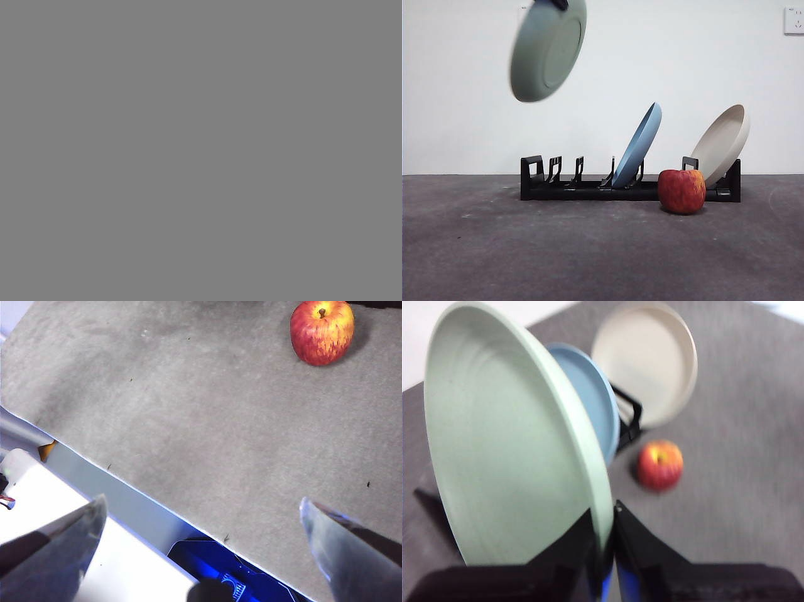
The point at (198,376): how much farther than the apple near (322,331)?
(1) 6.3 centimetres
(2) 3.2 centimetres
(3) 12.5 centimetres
(3) 12.5 centimetres
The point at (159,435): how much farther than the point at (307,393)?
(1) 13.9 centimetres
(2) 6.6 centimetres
(2) 6.6 centimetres
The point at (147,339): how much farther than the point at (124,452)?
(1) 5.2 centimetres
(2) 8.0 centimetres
(2) 8.0 centimetres
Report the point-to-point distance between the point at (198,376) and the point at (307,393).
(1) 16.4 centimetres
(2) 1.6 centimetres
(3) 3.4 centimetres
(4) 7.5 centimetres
(1) 16.4 centimetres
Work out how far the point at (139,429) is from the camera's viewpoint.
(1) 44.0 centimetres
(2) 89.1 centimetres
(1) 44.0 centimetres
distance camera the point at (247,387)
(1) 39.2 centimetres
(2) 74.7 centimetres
(1) 39.2 centimetres
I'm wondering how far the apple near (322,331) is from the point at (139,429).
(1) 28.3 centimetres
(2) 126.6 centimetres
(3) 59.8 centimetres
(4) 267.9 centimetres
(1) 28.3 centimetres
